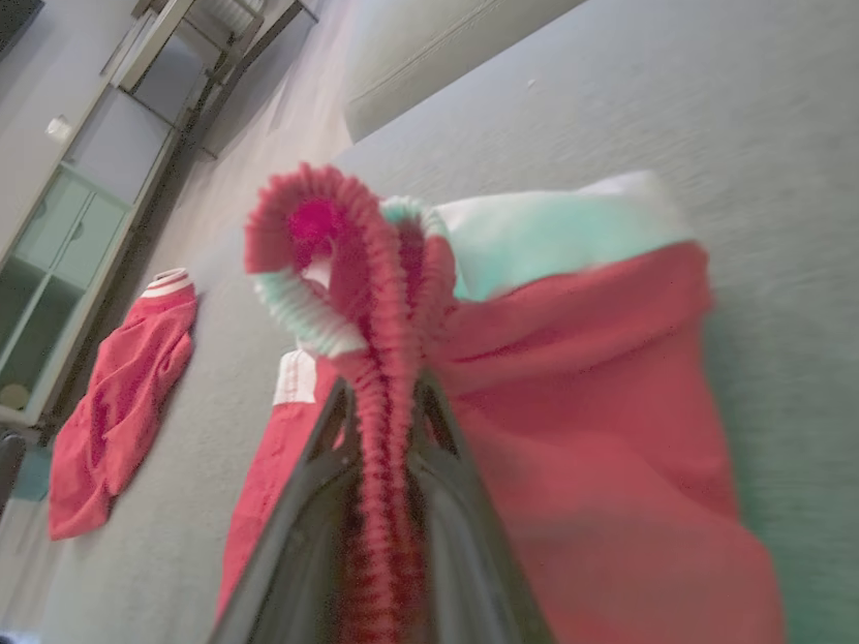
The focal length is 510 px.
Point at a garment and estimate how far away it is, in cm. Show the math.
Position in the image: (105, 438)
Edge pixels: (58, 539), (184, 270)
Apparent span = √((184 - 58)² + (539 - 270)²) = 297 px
Real span ≈ 26.3 cm
Distance = focal length × real span / apparent span = 510 × 26.3 / 297 = 45.2 cm
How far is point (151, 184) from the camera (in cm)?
234.8
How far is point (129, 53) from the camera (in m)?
2.246
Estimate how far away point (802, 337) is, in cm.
13.4
